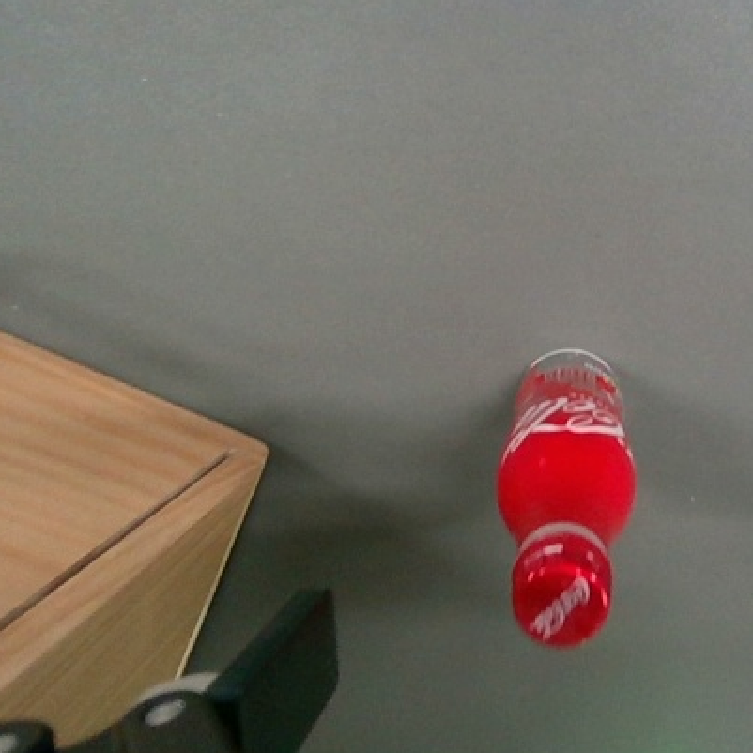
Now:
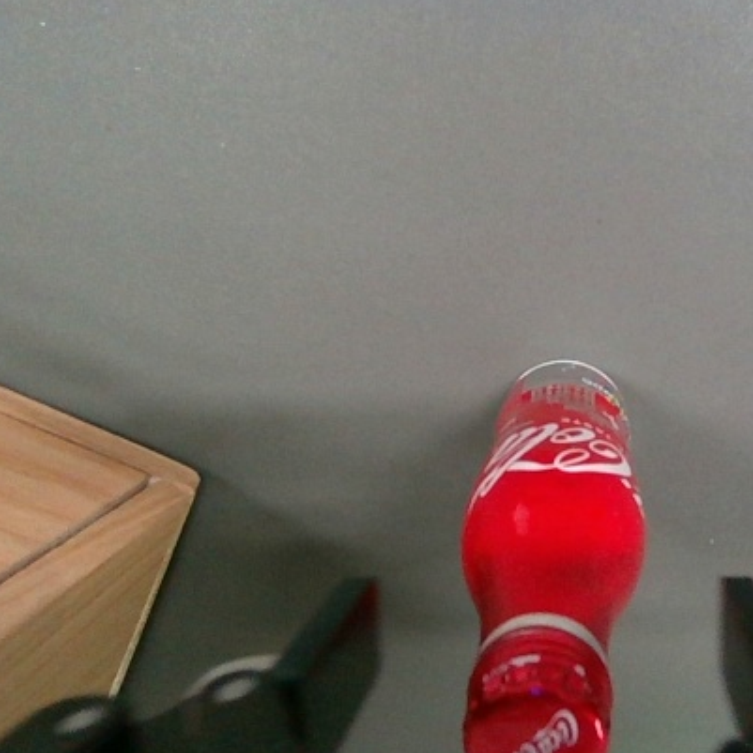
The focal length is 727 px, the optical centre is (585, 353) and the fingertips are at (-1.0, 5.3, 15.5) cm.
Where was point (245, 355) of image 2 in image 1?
[304, 348]
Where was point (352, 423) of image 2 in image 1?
[394, 403]
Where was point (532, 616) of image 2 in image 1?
[555, 524]
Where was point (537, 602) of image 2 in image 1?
[558, 516]
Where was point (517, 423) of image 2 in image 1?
[534, 398]
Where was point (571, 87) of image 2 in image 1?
[571, 125]
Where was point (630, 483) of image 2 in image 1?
[624, 442]
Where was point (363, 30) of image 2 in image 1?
[404, 82]
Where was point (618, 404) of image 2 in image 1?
[614, 385]
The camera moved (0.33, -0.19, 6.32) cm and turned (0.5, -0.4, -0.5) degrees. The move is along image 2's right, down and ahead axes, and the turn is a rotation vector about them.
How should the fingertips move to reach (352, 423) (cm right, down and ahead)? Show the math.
Same point in image 1: (394, 403)
Lens distortion: small
Corrected for the turn = (394, 403) rotated by (-0.5, 0.4, 0.5) degrees = (399, 408)
Shift in x = 399 - 352 = 47 px
Pixels from centre = 399 - 585 = -186 px
Depth = (focal length × move right - pixels from centre × move ahead) / shift = (727 × 0.33 - (-186) × 6.32) / 47 = (239.91 - (-1175.52)) / 47 = 1415.43 / 47 = 30.1 cm
Right of the camera = (x - centre x) × depth / focal length = (352 - 585) × 30.1 / 727 = -9.6 cm
Down from the camera = (y - centre y) × depth / focal length = (423 - 353) × 30.1 / 727 = 2.9 cm
From the fingertips = (right, down, depth) - fingertips = (-9.6, 2.9, 30.1) - (-1.0, 5.3, 15.5) = (-8.6, -2.4, 14.6) cm
Is that point where the fingertips would close? no
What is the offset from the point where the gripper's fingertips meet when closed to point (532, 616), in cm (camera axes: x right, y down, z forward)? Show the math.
Same point in image 1: (555, 524)
Lens distortion: small
Corrected for the turn = (555, 524) rotated by (-0.5, 0.4, 0.5) degrees = (559, 530)
Shift in y = 530 - 616 = -86 px
Pixels from centre = 530 - 353 = 177 px
Depth = (focal length × move down - pixels from centre × move ahead) / shift = (727 × (-0.19) - 177 × 6.32) / (-86) = (-138.13 - 1118.64) / (-86) = -1256.77 / (-86) = 14.6 cm
Right of the camera = (x - centre x) × depth / focal length = (532 - 585) × 14.6 / 727 = -1.1 cm
Down from the camera = (y - centre y) × depth / focal length = (616 - 353) × 14.6 / 727 = 5.3 cm
From the fingertips = (right, down, depth) - fingertips = (-1.1, 5.3, 14.6) - (-1.0, 5.3, 15.5) = (-0.1, 0.0, -0.9) cm
Is that point where the fingertips would close? yes
